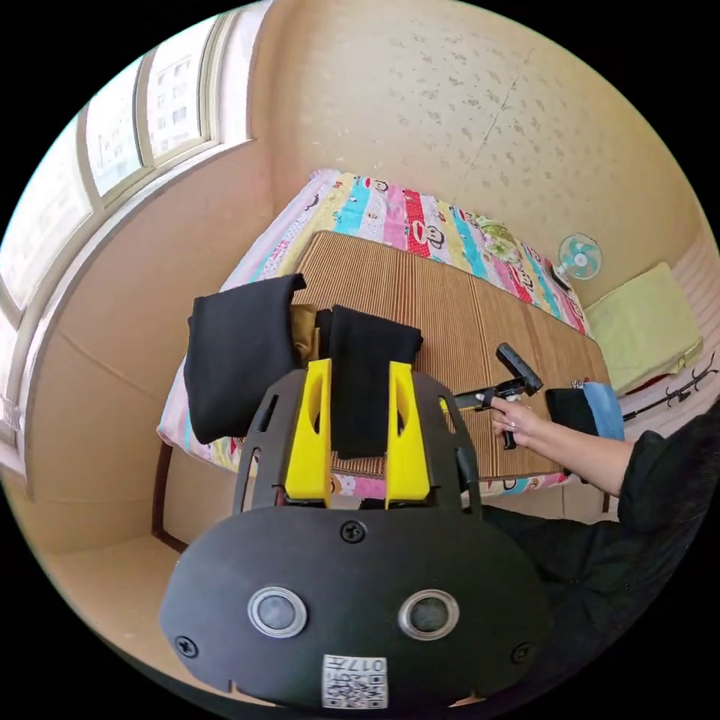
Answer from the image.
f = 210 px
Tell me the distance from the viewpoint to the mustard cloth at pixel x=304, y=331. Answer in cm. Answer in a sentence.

Relative to the camera, the mustard cloth at pixel x=304, y=331 sits at a depth of 44.2cm.

